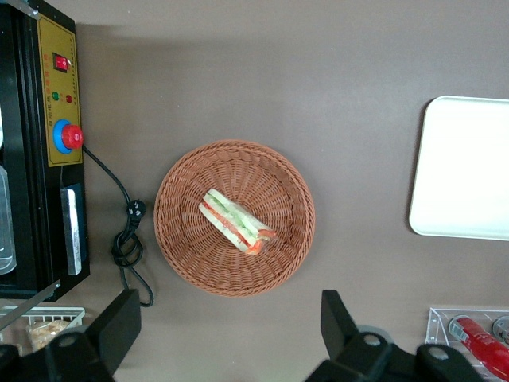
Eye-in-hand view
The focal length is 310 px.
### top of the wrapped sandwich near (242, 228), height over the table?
approximately 13.1 centimeters

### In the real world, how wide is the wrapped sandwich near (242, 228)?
approximately 5.6 centimeters

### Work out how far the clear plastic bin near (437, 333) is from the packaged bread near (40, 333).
approximately 82.7 centimeters

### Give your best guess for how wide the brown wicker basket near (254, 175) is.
approximately 29.0 centimeters

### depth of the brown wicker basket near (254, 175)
approximately 58.6 centimeters

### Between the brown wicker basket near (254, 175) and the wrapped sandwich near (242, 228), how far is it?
approximately 12.4 centimeters

